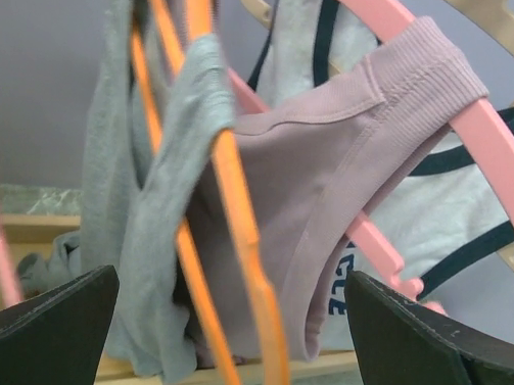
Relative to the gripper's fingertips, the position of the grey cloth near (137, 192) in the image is higher.
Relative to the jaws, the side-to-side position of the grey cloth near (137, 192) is 7cm to the left.
